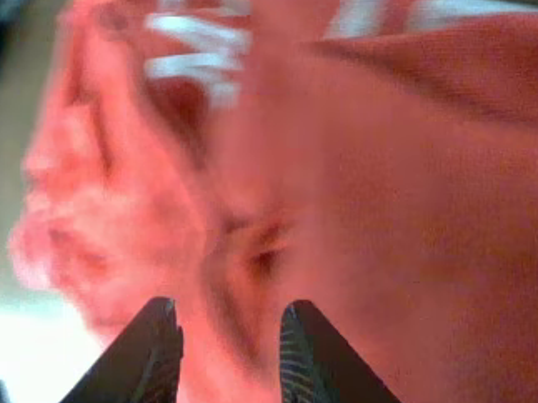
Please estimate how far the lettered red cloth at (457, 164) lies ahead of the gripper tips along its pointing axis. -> 1.7 cm
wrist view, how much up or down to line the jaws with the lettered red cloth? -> Up by 2.3 cm
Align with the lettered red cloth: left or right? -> Right
